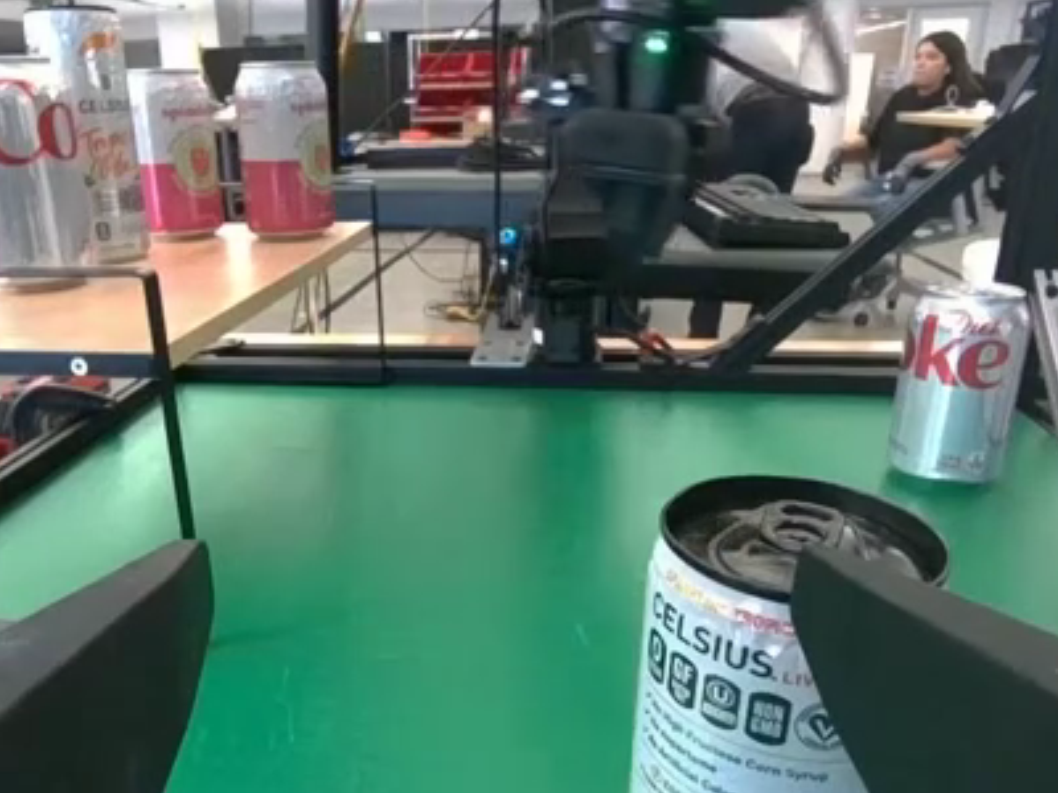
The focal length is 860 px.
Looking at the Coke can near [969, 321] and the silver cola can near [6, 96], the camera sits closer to the silver cola can.
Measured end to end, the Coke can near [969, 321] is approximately 12.1 centimetres.
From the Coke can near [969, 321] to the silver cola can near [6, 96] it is 56.1 centimetres.
